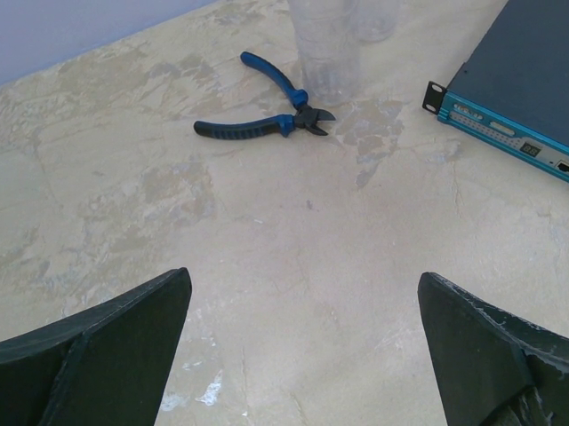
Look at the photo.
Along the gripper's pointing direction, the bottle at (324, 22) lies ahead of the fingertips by 26 cm.
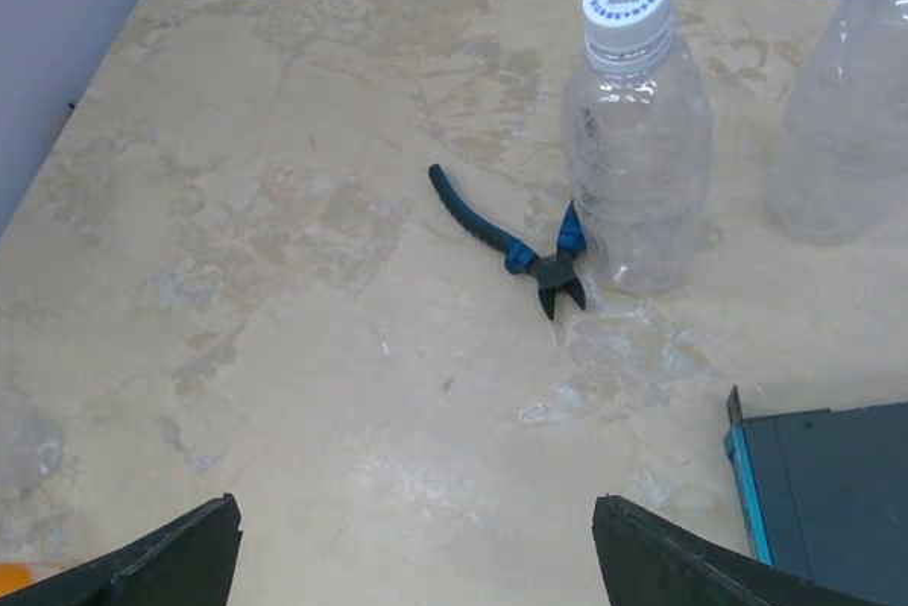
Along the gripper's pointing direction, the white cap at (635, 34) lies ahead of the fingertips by 16 cm.
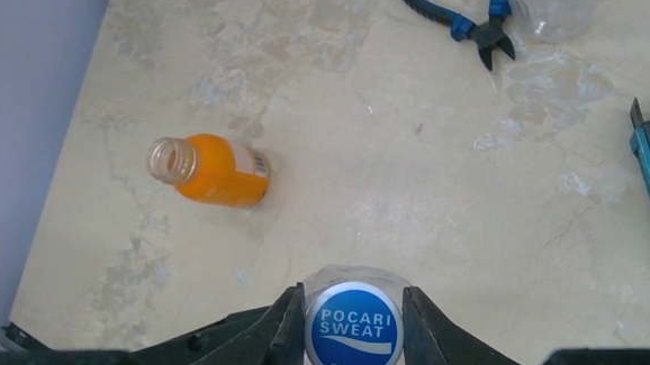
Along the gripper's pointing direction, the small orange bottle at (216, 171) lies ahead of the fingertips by 24 cm.
